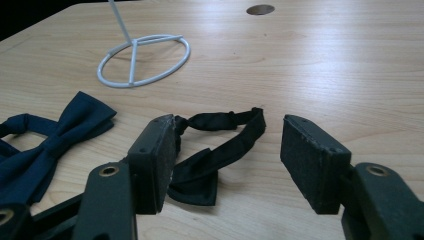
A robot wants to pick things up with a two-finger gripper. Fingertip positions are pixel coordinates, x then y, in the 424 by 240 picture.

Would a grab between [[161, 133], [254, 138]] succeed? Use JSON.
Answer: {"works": false, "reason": "finger_hits_object"}

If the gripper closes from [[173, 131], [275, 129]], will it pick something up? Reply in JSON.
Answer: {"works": true}

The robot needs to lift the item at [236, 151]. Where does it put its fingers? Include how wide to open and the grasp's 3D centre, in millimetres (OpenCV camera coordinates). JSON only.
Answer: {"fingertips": [[172, 136], [269, 156]], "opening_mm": 85, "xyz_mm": [5, 21, 178]}

